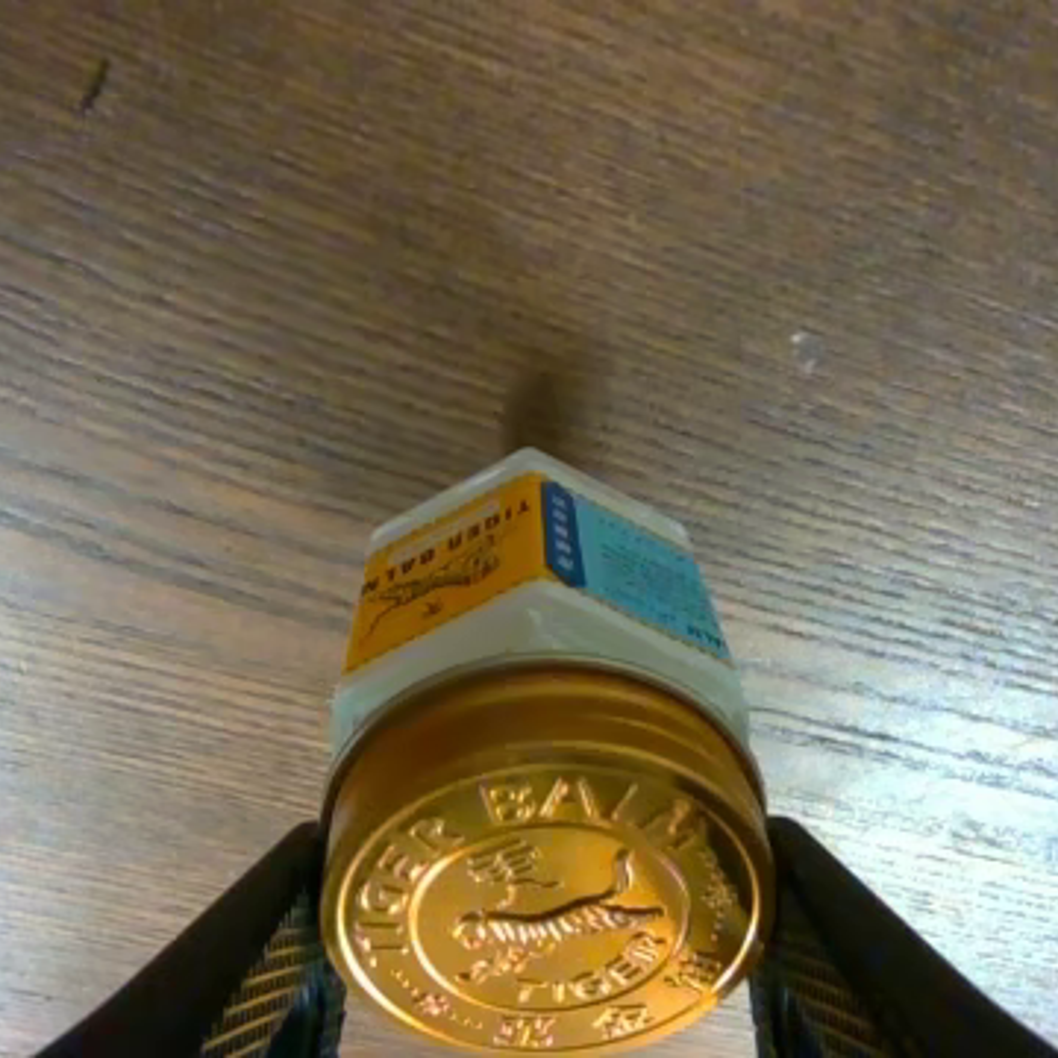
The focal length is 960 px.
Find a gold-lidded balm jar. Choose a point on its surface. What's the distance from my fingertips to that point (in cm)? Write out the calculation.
Where the fingertips would meet: pixel (546, 868), depth ≈ 9.5 cm
Gold-lidded balm jar: pixel (548, 877), depth ≈ 8.1 cm
Ahead = object depth - fingertip depth = 8.1 - 9.5 = -1.4 cm
Right of the fingertips ≈ 0.0 cm
Down from the fingertips ≈ -0.4 cm
Total distance = √(ahead² + right² + down²) = √((-1.4)² + 0.0² + (-0.4)²) = 1.5 cm
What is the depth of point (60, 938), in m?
0.173
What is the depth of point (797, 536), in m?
0.141
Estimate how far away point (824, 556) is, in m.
0.143
